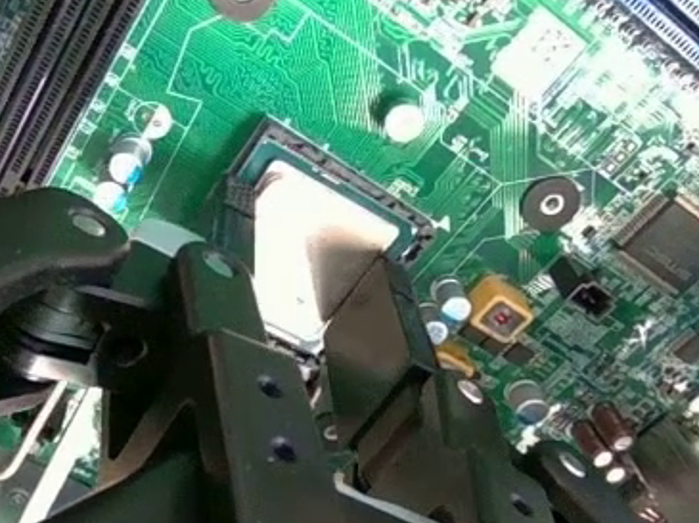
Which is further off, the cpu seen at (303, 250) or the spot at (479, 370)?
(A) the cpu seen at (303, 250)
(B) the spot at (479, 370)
B
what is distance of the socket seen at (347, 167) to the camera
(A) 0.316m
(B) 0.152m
B
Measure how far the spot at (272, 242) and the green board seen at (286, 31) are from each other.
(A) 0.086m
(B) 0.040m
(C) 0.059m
B
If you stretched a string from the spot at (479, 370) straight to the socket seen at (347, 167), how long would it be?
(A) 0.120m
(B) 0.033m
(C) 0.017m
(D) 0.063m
D
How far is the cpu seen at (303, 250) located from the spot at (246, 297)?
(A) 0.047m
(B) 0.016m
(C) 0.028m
A
